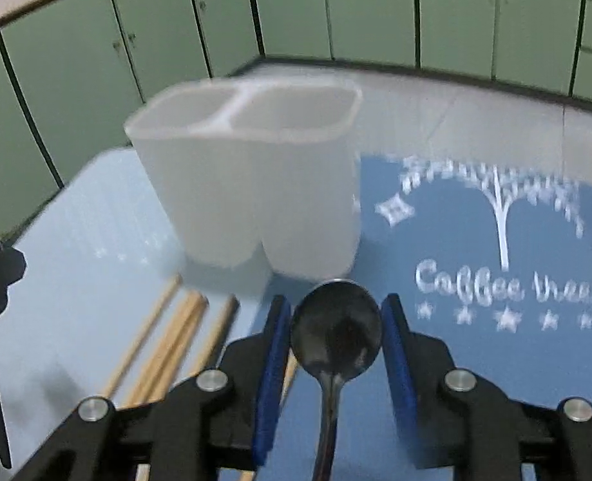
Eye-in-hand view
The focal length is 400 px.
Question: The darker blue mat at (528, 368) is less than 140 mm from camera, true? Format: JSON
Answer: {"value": false}

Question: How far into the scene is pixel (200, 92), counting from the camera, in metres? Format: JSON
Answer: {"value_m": 0.274}

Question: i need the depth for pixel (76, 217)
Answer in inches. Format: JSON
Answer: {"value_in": 15.7}

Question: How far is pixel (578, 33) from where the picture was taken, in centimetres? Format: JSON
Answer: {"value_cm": 113.9}

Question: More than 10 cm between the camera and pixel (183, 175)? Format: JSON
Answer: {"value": true}

